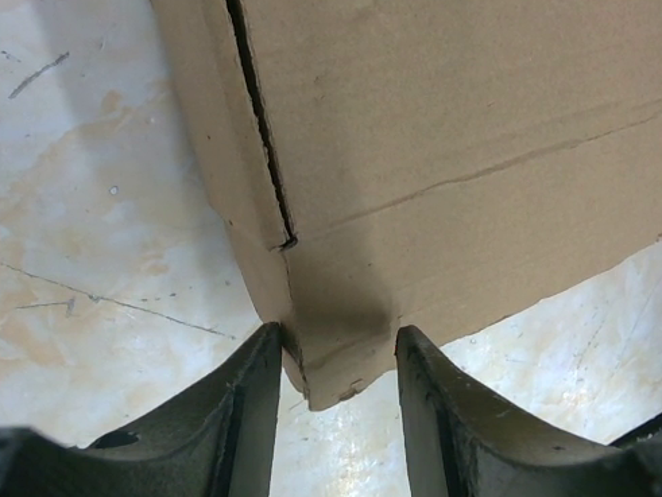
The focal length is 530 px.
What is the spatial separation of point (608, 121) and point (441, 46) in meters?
0.069

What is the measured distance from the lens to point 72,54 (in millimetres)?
148

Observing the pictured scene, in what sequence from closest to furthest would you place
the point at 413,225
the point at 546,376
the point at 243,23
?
the point at 243,23, the point at 413,225, the point at 546,376

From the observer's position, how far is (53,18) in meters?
0.144

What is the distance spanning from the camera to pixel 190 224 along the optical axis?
177mm

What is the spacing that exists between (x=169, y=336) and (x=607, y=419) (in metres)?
0.300

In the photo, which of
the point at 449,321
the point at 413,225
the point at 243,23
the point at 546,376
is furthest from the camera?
the point at 546,376

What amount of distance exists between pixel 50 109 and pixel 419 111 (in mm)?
103

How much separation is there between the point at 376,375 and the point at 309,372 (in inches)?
0.94

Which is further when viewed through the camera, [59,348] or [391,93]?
[59,348]

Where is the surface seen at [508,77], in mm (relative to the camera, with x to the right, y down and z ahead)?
(45, -43, 134)

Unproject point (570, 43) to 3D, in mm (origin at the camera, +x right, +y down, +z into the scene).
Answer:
(64, -54, 140)

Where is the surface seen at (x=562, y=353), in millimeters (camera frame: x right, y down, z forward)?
(133, 60, 295)

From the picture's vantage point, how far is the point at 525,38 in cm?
13.3

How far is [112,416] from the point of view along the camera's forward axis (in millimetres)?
185

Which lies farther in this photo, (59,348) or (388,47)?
(59,348)

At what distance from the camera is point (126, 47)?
0.153 m

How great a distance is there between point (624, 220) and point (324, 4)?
135 millimetres

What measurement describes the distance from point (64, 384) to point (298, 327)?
94mm

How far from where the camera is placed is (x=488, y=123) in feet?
0.447

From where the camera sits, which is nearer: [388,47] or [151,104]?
[388,47]

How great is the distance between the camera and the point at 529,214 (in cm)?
15.7

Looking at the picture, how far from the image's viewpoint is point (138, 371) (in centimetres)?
18.5
